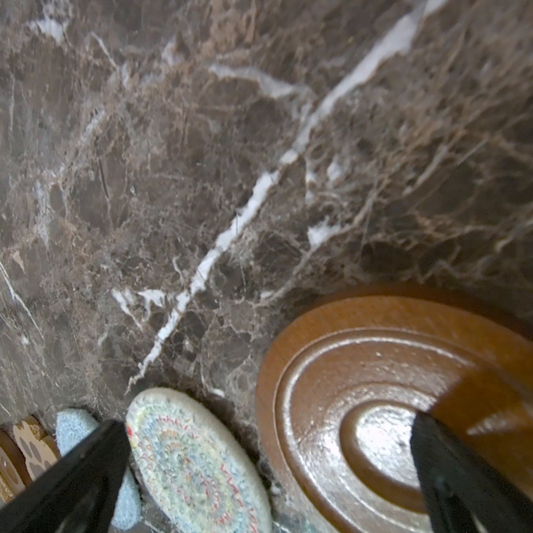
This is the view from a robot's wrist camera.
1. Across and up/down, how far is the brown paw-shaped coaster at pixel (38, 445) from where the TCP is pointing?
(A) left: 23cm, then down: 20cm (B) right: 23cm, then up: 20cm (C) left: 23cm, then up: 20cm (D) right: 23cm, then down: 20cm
(A)
